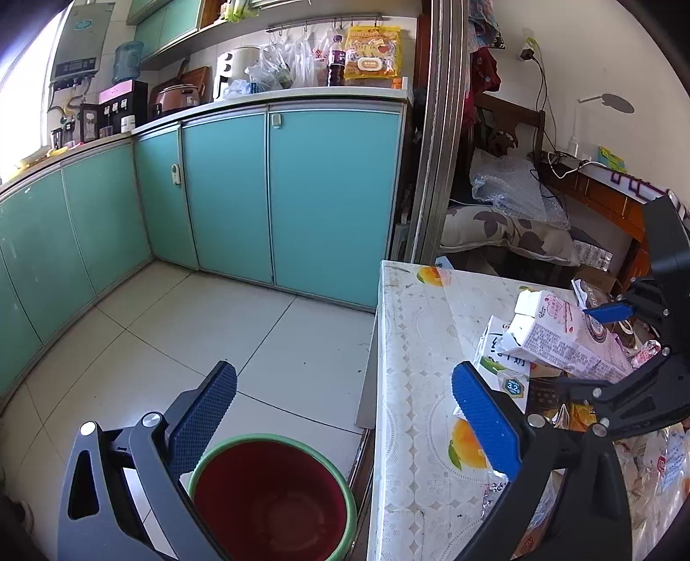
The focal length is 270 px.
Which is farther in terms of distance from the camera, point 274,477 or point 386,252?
point 386,252

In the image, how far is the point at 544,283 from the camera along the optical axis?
2.655ft

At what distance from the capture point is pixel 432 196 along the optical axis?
47.8 cm

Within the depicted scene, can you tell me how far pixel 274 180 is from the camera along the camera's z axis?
79.5 cm

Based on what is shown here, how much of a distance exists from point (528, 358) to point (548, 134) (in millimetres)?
1265

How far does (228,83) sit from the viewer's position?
2.558 feet

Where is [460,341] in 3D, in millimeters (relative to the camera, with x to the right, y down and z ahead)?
(124, 54, 263)

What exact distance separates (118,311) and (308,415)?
0.984m

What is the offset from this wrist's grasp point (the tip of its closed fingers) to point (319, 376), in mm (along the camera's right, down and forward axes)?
(-77, 218, 620)

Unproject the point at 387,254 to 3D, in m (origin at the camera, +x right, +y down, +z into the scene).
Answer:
(0.134, -0.116, 0.832)

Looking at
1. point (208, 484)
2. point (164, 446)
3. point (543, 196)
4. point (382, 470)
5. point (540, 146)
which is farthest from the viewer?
point (540, 146)

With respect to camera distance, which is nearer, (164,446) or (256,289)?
(164,446)

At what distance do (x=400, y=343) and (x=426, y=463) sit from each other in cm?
12.3

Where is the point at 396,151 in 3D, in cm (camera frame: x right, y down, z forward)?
(14.1, -38.3, 64.9)

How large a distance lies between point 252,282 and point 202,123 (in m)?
0.687

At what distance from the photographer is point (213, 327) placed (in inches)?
34.36

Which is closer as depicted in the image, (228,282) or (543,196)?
(543,196)

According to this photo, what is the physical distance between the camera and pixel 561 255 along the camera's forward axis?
1.930 feet

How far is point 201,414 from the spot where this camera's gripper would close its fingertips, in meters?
0.075

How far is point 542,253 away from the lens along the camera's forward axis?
0.613 meters

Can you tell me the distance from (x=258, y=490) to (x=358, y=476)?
0.234 metres

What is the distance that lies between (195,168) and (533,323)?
1.110 m

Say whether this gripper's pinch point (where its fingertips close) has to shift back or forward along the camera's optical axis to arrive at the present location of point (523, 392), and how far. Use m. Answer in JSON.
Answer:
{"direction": "forward", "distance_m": 0.032}

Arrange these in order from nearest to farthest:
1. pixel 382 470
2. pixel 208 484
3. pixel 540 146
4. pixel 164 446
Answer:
pixel 164 446 < pixel 382 470 < pixel 208 484 < pixel 540 146

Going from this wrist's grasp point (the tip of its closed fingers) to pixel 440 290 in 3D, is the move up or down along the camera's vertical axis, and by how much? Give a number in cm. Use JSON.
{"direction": "up", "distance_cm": 3.5}

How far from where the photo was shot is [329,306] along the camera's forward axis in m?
1.017

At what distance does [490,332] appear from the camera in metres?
0.220
